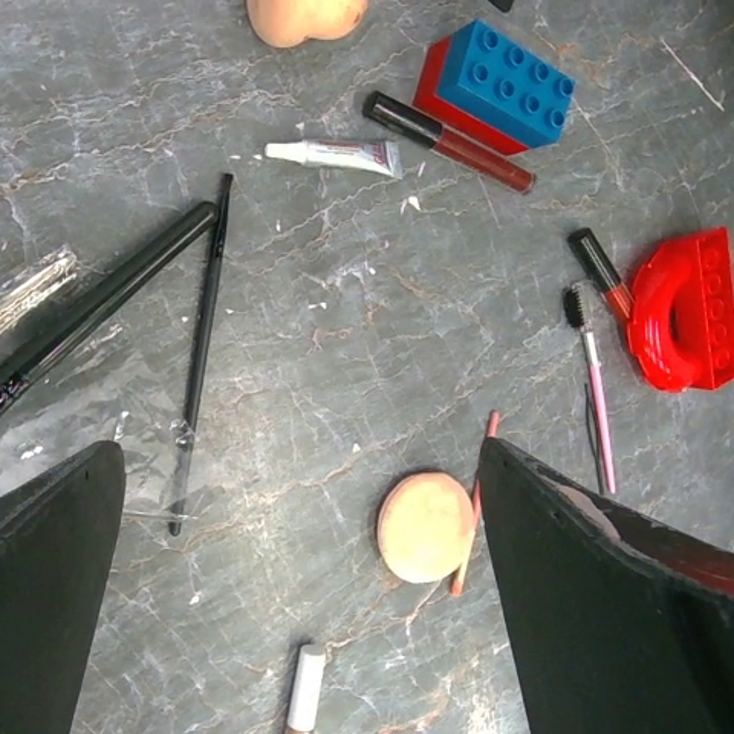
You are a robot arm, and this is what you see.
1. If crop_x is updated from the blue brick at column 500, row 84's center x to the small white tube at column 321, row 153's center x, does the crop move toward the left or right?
left
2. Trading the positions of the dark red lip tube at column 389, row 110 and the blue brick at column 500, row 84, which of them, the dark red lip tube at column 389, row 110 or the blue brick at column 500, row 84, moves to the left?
the blue brick
